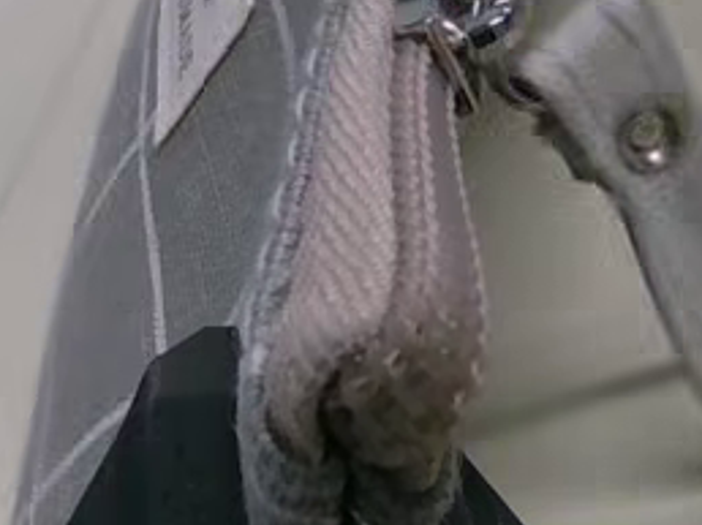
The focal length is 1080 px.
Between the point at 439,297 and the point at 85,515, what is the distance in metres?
0.027

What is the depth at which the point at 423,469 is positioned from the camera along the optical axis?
6.3 centimetres

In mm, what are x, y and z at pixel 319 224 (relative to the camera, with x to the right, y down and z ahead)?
(-2, -2, 66)

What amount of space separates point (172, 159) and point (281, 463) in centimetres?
8.2

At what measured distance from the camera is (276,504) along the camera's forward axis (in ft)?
0.203

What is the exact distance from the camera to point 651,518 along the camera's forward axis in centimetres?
12.0

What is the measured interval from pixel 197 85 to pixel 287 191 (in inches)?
2.70

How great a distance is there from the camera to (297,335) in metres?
0.061

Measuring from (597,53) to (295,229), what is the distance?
2.8cm

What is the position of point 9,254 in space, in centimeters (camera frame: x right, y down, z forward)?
(-8.0, -0.2, 24.6)

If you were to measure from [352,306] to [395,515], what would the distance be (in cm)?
1.3

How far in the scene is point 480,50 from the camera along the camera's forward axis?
0.080 m

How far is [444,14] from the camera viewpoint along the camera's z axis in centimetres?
8.1

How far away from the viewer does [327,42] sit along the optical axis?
3.23 inches

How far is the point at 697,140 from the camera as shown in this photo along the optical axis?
0.086 m

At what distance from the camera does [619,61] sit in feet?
0.266

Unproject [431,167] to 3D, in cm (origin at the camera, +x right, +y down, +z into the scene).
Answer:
(0.5, -0.6, 7.1)
